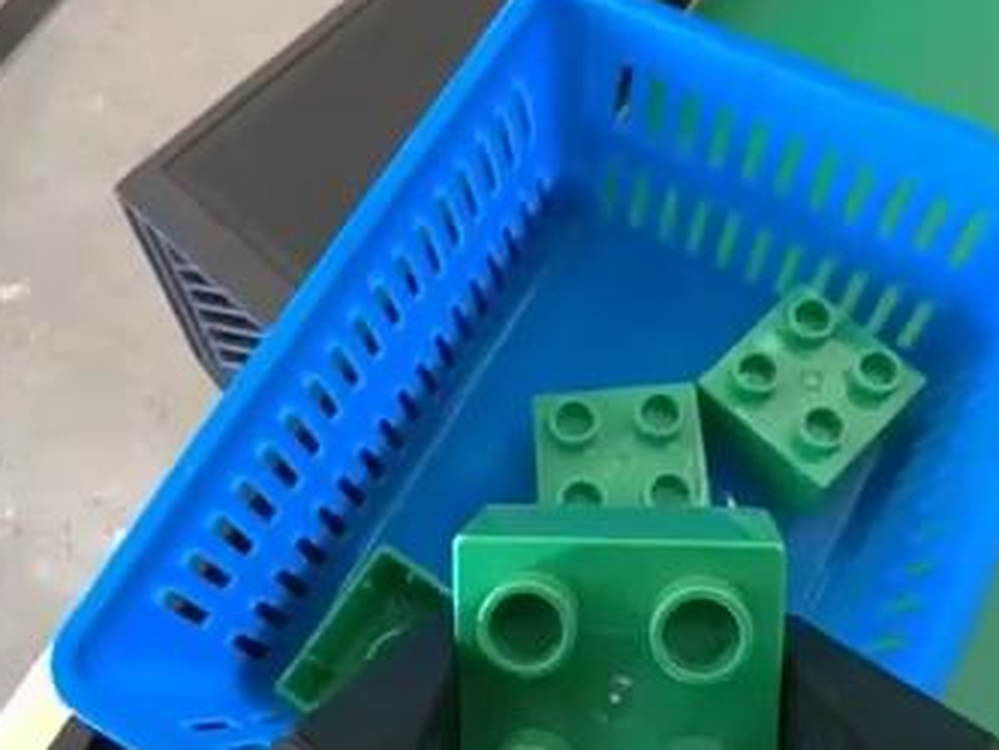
How long would a straight line from the green block at (x=807, y=387) to the blue basket at (x=648, y=173) be in cm? Tell me briefly.

Roughly 5.4 cm in a straight line.

How wide does the green block at (x=807, y=387) measure in cm? Tell me briefly.

3.3 cm

I'd like the distance from the camera to the green block at (x=807, y=387). Use cm. Tell me briefly.

It's 18.0 cm away.

